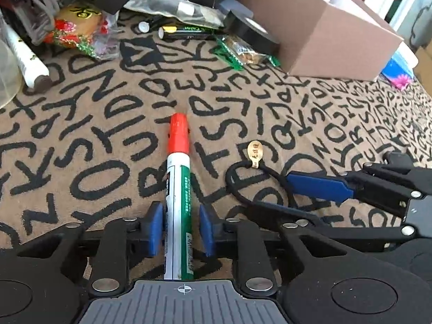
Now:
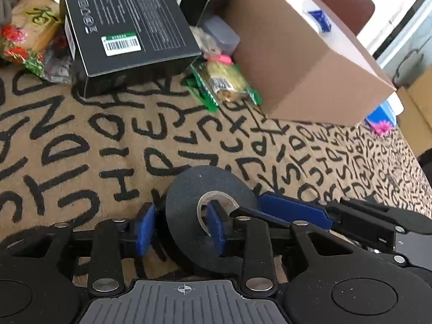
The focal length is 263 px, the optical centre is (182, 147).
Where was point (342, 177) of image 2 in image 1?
[365, 120]
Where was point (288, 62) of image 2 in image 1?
[297, 23]
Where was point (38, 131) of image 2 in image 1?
[98, 95]
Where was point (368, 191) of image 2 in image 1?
[393, 134]
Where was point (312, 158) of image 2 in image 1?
[334, 105]
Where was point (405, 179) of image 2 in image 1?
[431, 128]
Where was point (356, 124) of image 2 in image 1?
[374, 78]
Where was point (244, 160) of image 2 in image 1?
[273, 104]
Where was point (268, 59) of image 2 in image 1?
[280, 25]
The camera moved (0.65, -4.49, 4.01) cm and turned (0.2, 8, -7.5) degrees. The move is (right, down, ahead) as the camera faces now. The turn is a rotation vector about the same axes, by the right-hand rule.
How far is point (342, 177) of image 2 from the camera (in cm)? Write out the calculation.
Same point in image 1: (365, 120)
Lens distortion: too large to triangulate
Depth ≈ 30.3 cm
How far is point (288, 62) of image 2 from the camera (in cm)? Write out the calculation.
Same point in image 1: (297, 23)
Lens distortion: too large to triangulate
Depth ≈ 26.6 cm
